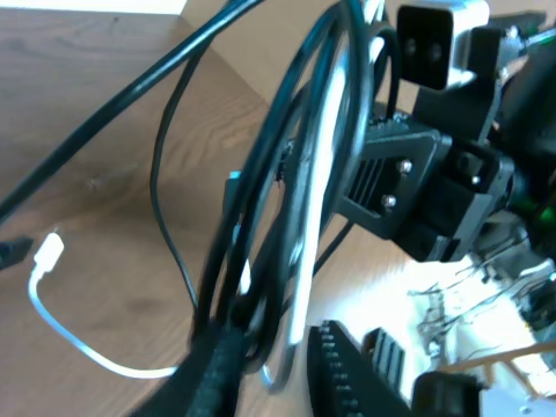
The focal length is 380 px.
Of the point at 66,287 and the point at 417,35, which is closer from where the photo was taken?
the point at 417,35

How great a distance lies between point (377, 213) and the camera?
0.21 m

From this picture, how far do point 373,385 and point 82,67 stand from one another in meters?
0.64

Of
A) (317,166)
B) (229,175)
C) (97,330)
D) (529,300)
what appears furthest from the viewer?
(529,300)

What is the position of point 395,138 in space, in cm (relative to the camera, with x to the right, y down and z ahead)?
(5.9, -3.5, 18.9)

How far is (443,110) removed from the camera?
0.717 ft

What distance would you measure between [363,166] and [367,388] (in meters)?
0.15

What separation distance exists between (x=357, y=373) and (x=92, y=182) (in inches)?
17.89

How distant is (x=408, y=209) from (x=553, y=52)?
13.0cm

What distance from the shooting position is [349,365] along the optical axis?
0.235 ft

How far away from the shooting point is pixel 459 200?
0.20 metres

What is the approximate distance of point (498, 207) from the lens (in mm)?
243

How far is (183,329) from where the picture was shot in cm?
41.0

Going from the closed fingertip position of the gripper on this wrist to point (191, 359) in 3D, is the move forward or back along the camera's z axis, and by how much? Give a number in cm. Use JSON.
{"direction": "back", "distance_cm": 2.2}

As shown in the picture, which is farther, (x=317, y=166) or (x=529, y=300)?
(x=529, y=300)

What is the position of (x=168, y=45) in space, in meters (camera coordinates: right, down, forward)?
(-0.226, -0.335, 0.771)

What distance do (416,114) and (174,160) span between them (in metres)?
0.41

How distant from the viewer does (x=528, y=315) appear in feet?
10.76

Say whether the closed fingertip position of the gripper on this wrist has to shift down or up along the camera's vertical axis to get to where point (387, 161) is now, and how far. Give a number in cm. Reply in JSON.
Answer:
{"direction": "up", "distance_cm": 5.9}

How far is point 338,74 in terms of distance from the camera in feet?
0.27

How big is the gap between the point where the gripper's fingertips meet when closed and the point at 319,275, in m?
0.54

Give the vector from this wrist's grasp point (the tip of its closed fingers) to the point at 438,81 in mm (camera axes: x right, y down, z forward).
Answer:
(86, -101, 104)

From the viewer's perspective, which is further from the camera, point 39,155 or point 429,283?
point 429,283

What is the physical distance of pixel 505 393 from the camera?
358 mm

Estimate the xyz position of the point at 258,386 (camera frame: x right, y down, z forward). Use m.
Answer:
(-0.022, 0.201, 0.425)

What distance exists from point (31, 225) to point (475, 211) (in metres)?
0.39

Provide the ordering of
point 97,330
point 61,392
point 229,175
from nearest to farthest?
point 61,392 < point 97,330 < point 229,175
